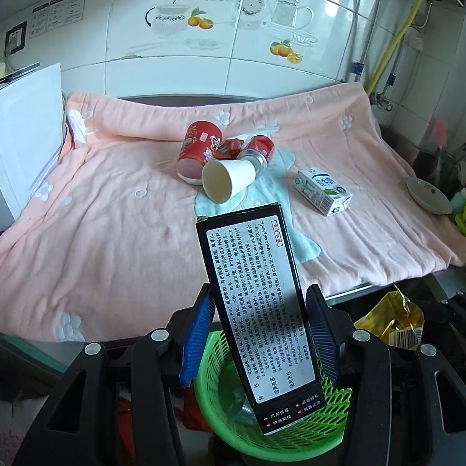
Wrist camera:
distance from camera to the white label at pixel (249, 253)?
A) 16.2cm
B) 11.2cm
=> B
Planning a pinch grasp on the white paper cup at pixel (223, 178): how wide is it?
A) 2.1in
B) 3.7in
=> B
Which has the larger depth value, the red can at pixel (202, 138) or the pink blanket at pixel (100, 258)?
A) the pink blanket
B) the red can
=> B
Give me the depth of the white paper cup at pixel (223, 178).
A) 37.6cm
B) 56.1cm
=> A
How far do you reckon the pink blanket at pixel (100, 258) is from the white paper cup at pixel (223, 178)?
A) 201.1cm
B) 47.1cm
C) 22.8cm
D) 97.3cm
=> C
